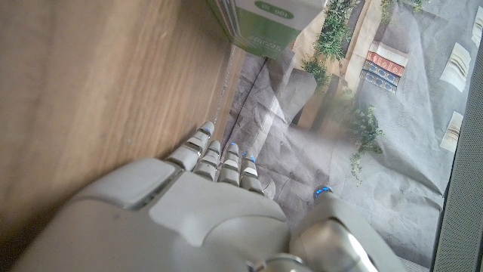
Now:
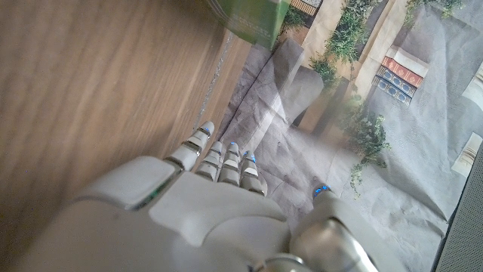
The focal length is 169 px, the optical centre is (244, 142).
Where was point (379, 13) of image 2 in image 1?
[359, 13]
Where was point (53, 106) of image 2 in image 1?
[150, 127]
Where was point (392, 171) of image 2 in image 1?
[387, 156]
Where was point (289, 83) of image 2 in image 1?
[284, 85]
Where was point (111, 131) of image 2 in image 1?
[170, 143]
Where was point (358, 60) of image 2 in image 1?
[344, 57]
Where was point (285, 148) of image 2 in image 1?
[287, 146]
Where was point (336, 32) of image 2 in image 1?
[322, 34]
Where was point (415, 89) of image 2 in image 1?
[399, 78]
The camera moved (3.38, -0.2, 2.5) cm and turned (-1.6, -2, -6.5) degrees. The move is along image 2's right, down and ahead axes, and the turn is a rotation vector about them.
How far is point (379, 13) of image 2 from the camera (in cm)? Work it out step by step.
Same point in image 1: (359, 13)
Lens distortion: small, but non-square pixels can throw off triangulation
Depth ~ 54.4 cm
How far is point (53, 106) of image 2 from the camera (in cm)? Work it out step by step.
Same point in image 1: (150, 127)
Lens distortion: small
Corrected for the turn = (150, 127) rotated by (1.6, 2, 6.5) degrees = (160, 112)
Parallax in x = 160 - 53 = 107 px
Pixels from centre = 160 - 244 = -84 px
Depth = (focal length * move right - pixels from centre * move ahead) / parallax = (169 * 3.38 - (-84) * 2.5) / 107 = (571.22 - (-210)) / 107 = 781.22 / 107 = 7.3 cm
